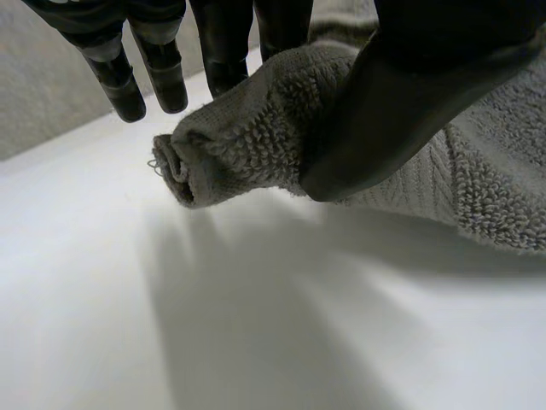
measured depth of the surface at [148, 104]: 53.6 cm
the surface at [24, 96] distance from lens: 52.0 cm
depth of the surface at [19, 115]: 52.7 cm
